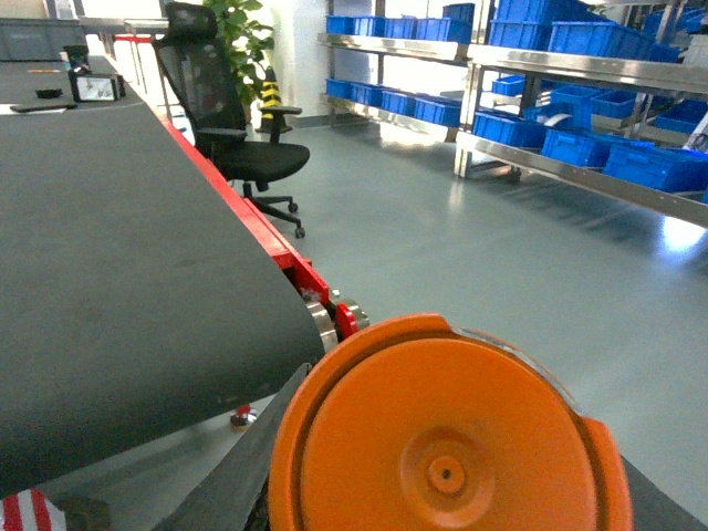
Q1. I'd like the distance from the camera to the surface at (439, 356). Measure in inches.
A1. approx. 2.7 inches

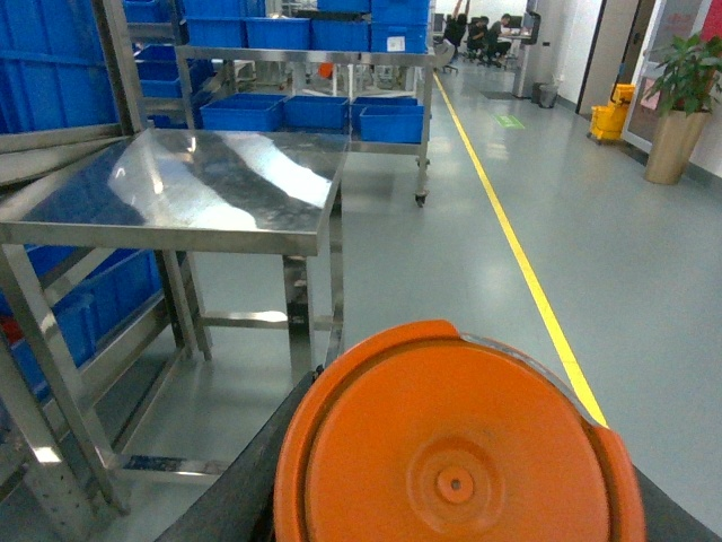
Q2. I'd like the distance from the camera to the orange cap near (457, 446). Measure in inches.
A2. approx. 2.6 inches

